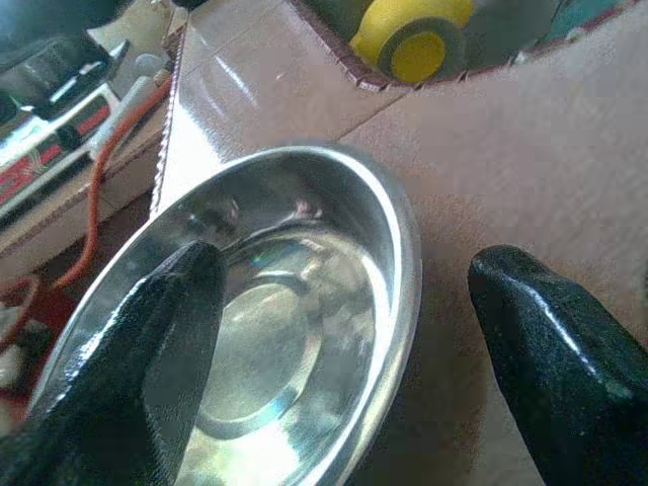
Prompt: The bowl located at (295, 324) and the spot at pixel (547, 413): which is further from the camera?
Response: The bowl located at (295, 324) is deeper.

Prompt: How much distance separates the camera from the spot at pixel (468, 376)?
Response: I'd say 9.4 centimeters.

Prompt: Which sits in front relative to the camera, the spot at pixel (157, 353) or the spot at pixel (11, 228)?
Response: Pretty sure it's the spot at pixel (157, 353).

